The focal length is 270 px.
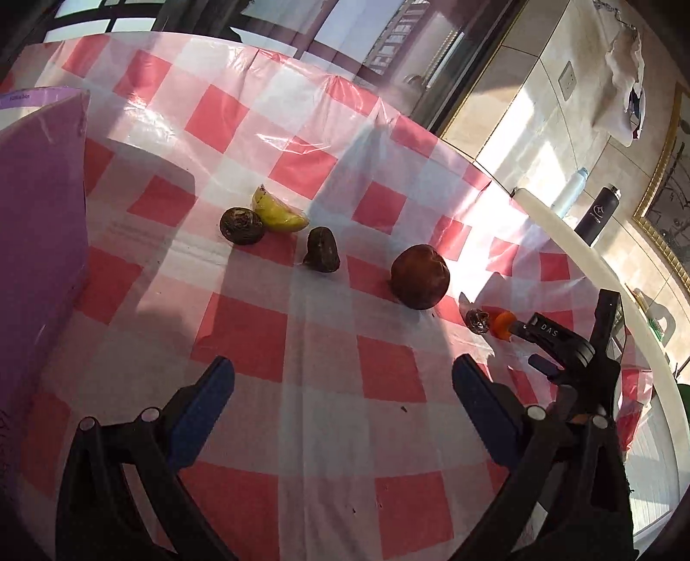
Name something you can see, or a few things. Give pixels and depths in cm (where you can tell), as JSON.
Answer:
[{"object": "red-brown round fruit", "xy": [420, 276], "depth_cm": 25.0}, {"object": "small dark fruit", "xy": [478, 321], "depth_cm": 30.0}, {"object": "red-and-white checked cloth", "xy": [302, 345], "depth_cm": 17.6}, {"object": "purple box", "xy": [39, 216]}, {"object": "orange", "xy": [504, 324], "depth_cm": 32.4}]

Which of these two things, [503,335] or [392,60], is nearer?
[503,335]

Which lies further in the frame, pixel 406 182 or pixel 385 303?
pixel 406 182

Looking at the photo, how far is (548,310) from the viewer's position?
0.33 m

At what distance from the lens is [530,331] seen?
225 millimetres

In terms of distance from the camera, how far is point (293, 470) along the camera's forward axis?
11.1 centimetres

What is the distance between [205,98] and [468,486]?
406 mm

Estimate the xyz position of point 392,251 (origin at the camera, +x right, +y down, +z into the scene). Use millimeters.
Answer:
(62, -41, 334)

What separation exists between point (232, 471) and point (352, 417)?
0.267 feet

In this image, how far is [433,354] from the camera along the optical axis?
0.779ft

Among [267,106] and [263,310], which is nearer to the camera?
[263,310]

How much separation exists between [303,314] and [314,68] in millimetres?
235

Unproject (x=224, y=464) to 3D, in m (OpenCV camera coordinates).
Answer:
(-0.057, 0.086, 0.097)

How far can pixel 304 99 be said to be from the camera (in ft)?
0.71

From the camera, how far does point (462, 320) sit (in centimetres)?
31.7

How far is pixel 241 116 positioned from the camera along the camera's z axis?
21.1 centimetres

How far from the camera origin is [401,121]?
0.828 ft

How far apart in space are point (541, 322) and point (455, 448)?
0.507ft
